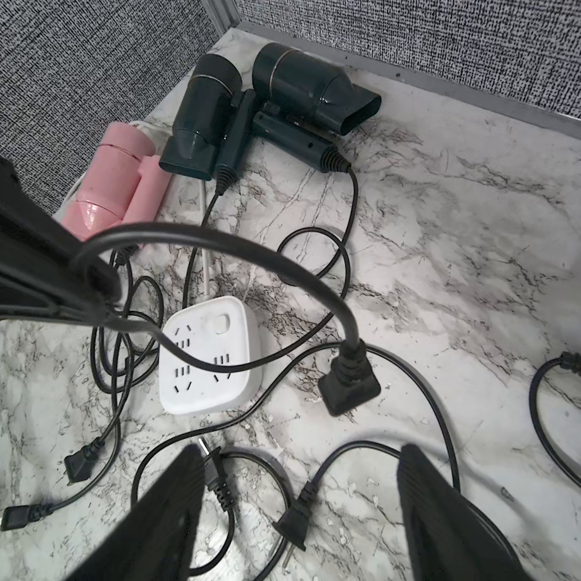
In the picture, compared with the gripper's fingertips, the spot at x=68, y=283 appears higher.
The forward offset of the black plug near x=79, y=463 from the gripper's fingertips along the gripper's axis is 15.1 centimetres.
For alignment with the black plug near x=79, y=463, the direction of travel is left.
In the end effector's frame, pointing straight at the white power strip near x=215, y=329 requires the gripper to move down.
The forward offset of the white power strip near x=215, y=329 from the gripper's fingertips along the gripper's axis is 20.2 centimetres.
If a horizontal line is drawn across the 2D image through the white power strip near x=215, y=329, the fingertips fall below it.
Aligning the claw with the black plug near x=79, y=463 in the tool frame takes 22.4 centimetres to the left and 20.9 centimetres down.
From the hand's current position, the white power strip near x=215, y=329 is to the left.
